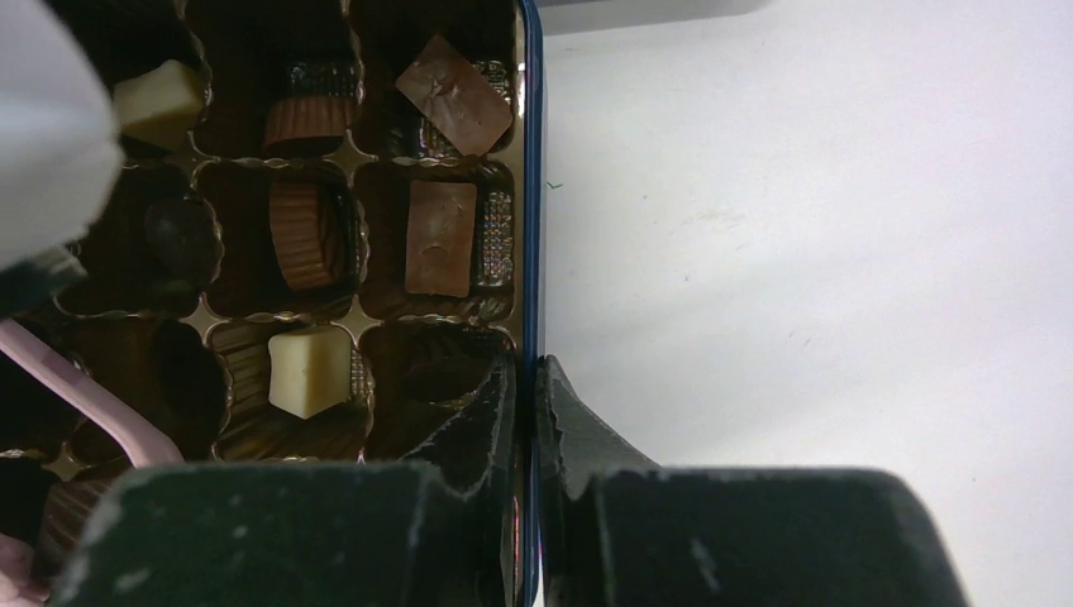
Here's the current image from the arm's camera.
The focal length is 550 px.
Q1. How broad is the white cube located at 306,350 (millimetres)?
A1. about 27 mm

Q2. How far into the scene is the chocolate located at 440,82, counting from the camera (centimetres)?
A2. about 18.1 cm

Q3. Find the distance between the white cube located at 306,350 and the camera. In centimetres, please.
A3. about 19.1 cm

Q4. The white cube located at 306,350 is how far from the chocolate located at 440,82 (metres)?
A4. about 0.103 m

